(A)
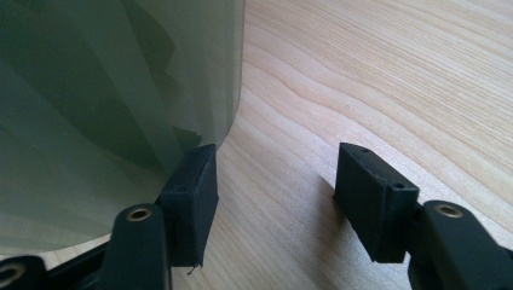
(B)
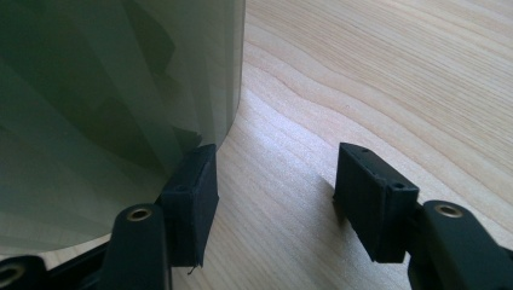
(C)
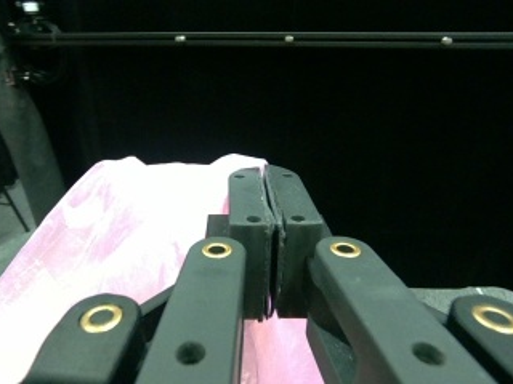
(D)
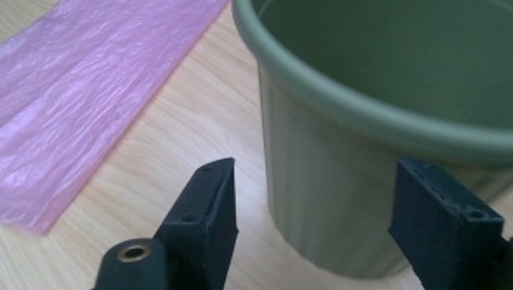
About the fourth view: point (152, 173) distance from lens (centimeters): 35.1
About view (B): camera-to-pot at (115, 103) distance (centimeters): 6.1
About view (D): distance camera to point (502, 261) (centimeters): 6.7
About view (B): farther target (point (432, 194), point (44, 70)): point (432, 194)
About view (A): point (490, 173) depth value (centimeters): 11.2
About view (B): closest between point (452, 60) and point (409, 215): point (409, 215)
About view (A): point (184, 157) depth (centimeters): 8.2
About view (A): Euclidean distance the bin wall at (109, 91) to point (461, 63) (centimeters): 17.8
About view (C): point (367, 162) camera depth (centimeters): 118.7
